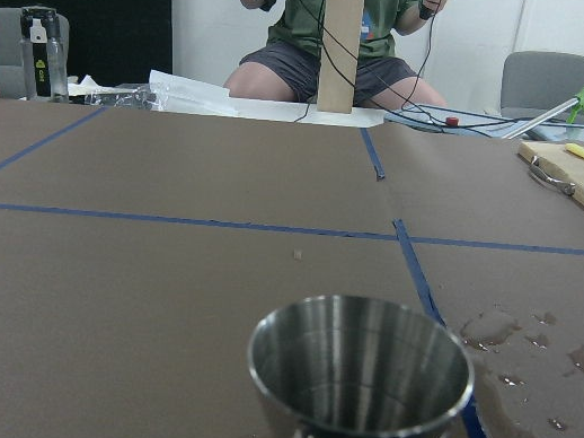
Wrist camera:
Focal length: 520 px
Seen from the camera, of the steel jigger near [361, 380] and the surface at [117, 228] the further one is the surface at [117, 228].
Seen from the camera, of the surface at [518, 29] and the surface at [361, 163] the further one is the surface at [518, 29].
Seen from the camera, of the surface at [62, 243] and the surface at [143, 122] the further one is the surface at [143, 122].
Seen from the camera, of the surface at [512, 60] and the surface at [144, 369] the further one is the surface at [512, 60].
The surface at [144, 369] lies at a distance from the steel jigger near [361, 380] of about 12.8 cm.
